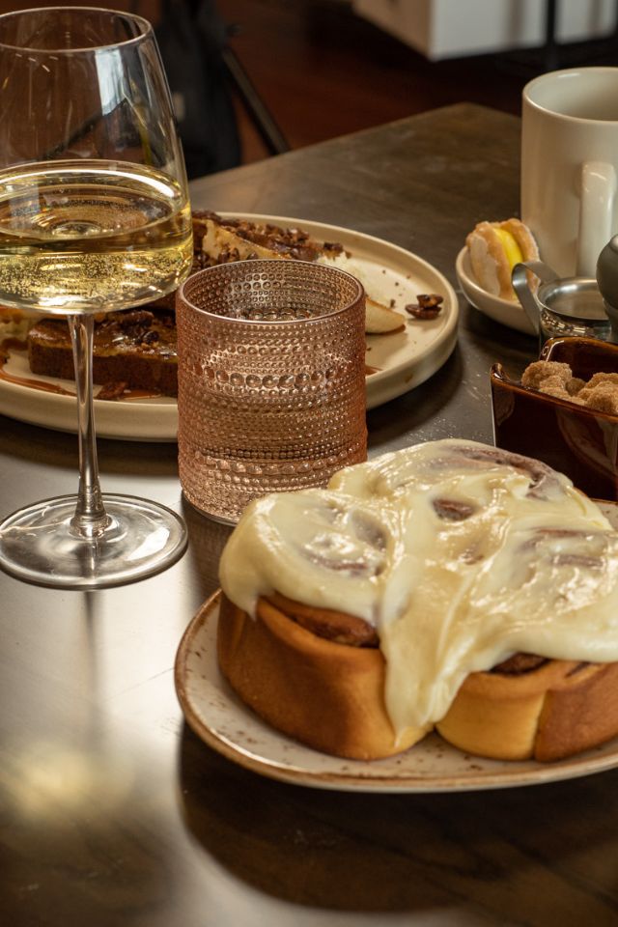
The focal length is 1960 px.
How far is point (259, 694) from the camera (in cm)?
68.4
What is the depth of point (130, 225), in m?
0.77
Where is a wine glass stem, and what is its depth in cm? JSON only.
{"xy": [88, 463], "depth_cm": 81.4}
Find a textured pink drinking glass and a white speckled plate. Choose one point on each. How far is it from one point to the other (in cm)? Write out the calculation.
Textured pink drinking glass: pixel (267, 381), depth ~ 80.6 cm
White speckled plate: pixel (385, 288), depth ~ 104.0 cm
Offset across the image ~ 8.3 cm
Depth offset = 104.0 - 80.6 = 23.4 cm
Straight-line distance = sqrt(offset across the image**2 + depth offset**2) = sqrt(8.3**2 + 23.4**2) = 24.8 cm
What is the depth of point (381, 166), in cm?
128.9
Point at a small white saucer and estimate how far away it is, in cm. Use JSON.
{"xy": [489, 300], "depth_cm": 100.6}
